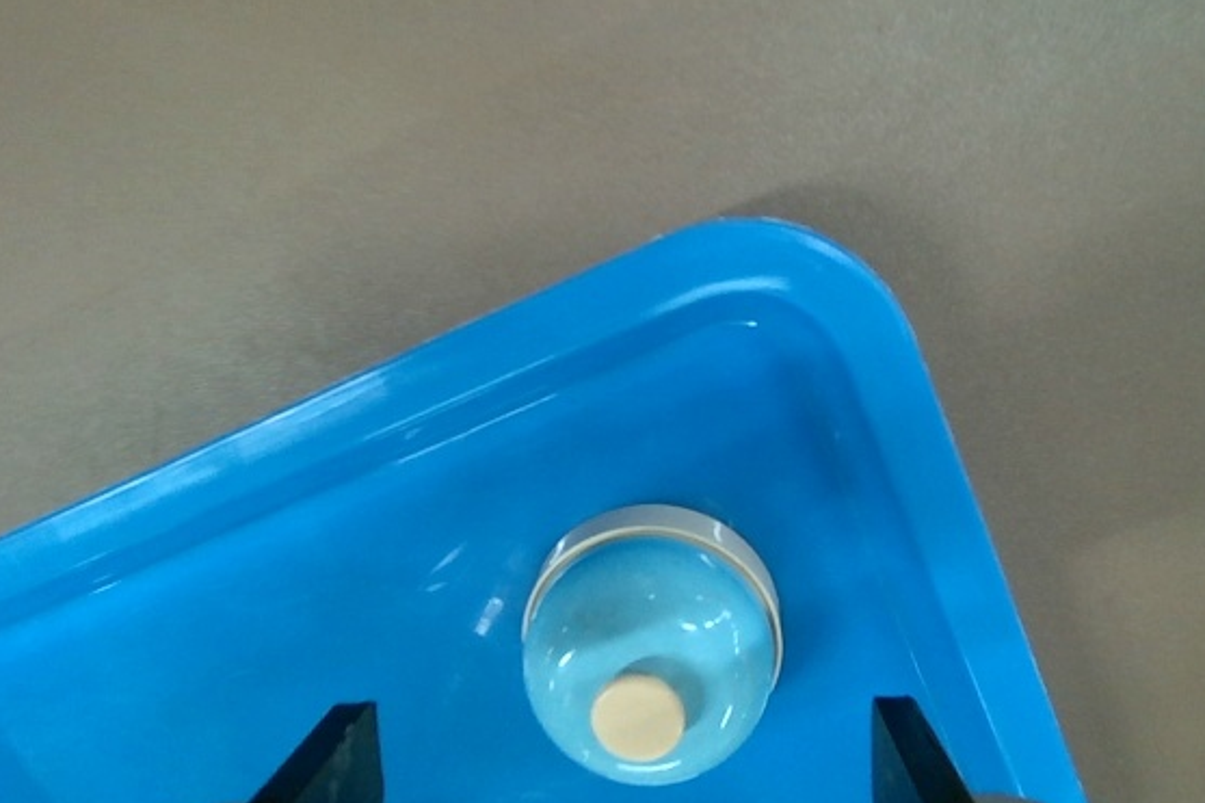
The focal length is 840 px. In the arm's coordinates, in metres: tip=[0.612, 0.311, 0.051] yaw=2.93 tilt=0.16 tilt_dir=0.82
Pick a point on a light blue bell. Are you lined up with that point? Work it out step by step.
Light blue bell: pixel (650, 654)
Going straight down, the gripper lands at: (631, 685)
Gap right in the image ≈ 0.003 m
Gap up in the image ≈ 0.004 m
Image right, in the arm's axes = (cos(yaw), sin(yaw)) = (cos(2.93), sin(2.93)) = (-0.978, 0.210)
Image up, in the arm's axes = (-sin(yaw), cos(yaw)) = (-0.210, -0.978)
Move = gap right × image right + gap up × image up = 0.003 × (-0.978, 0.210) + 0.004 × (-0.210, -0.978) = (-0.004, -0.003) m
Target = tip + move = (0.612, 0.311) + (-0.004, -0.003) = (0.608, 0.308) m
Distance to move = √((-0.004)² + (-0.003)²) = 0.005 m
Lined up (within 0.02 m)? 0.005 < 0.02, so yes
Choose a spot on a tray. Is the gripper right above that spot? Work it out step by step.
Tray: pixel (849, 301)
Going straight down, the gripper lands at: (631, 685)
Gap right in the image ≈ 0.043 m
Gap up in the image ≈ 0.077 m
Image right, in the arm's axes = (cos(yaw), sin(yaw)) = (cos(2.93), sin(2.93)) = (-0.978, 0.210)
Image up, in the arm's axes = (-sin(yaw), cos(yaw)) = (-0.210, -0.978)
Move = gap right × image right + gap up × image up = 0.043 × (-0.978, 0.210) + 0.077 × (-0.210, -0.978) = (-0.058, -0.066) m
Target = tip + move = (0.612, 0.311) + (-0.058, -0.066) = (0.554, 0.245) m
Distance to move = √((-0.058)² + (-0.066)²) = 0.088 m
Lined up (within 0.02 m)? 0.088 ≥ 0.02, so no
